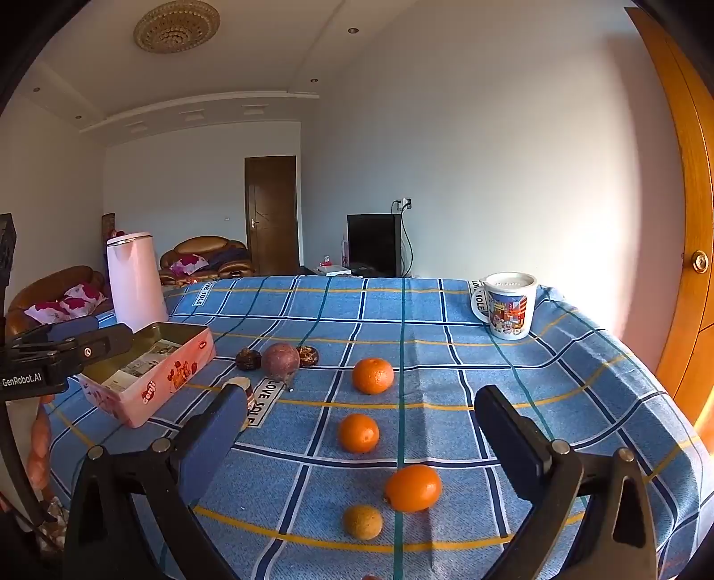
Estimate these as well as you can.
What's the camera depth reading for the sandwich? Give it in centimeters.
No sandwich visible
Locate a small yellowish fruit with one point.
(363, 522)
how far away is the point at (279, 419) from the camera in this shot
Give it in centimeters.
25.6 cm
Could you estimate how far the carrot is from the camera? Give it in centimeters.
Carrot not visible
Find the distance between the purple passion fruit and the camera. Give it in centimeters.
30.6 cm
